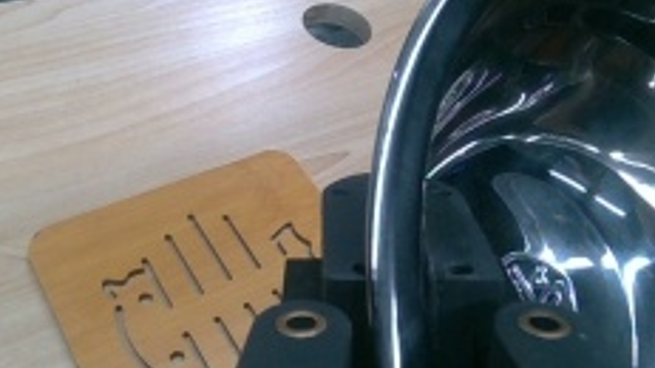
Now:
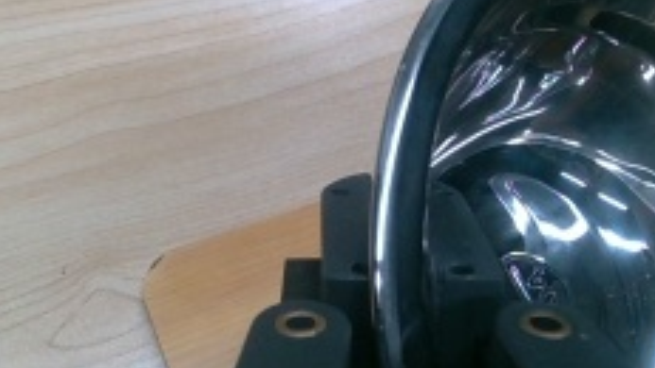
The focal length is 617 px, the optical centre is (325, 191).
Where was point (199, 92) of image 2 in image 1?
[66, 131]
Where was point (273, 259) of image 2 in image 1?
[117, 227]
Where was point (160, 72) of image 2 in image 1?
[38, 121]
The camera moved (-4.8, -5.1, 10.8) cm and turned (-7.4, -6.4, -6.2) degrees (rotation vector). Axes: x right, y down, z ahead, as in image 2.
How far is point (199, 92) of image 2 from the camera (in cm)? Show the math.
Match in image 1: (66, 131)
Lens distortion: small
Without the rotation = (66, 131) rotated by (7.4, 6.4, 6.2) degrees = (151, 29)
Parallax in y = 29 - 92 = -63 px
Pixels from centre = 29 - 191 = -162 px
Depth = (focal length × move down - pixels from centre × move ahead) / parallax = (617 × (-5.1) - (-162) × 10.8) / (-63) = (-3146.7 - (-1749.6)) / (-63) = -1397.1 / (-63) = 22.2 cm
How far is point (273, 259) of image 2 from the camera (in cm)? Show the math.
Match in image 1: (117, 227)
Lens distortion: small
Without the rotation = (117, 227) rotated by (7.4, 6.4, 6.2) degrees = (192, 129)
Parallax in y = 129 - 259 = -130 px
Pixels from centre = 129 - 191 = -62 px
Depth = (focal length × move down - pixels from centre × move ahead) / parallax = (617 × (-5.1) - (-62) × 10.8) / (-130) = (-3146.7 - (-669.6)) / (-130) = -2477.1 / (-130) = 19.1 cm
